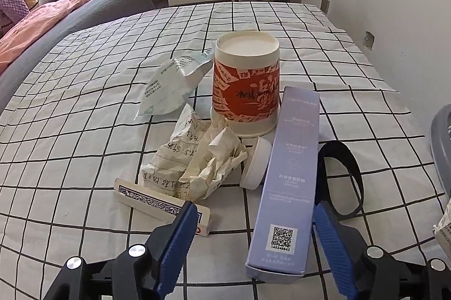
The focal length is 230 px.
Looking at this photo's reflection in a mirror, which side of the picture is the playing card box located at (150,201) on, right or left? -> Right.
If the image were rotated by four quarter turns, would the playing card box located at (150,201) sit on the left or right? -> Left.
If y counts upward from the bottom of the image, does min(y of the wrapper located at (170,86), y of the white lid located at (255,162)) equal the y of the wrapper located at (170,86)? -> No.
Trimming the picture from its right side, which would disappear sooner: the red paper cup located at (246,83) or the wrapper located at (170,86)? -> The red paper cup.
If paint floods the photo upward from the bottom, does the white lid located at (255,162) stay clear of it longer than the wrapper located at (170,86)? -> No.
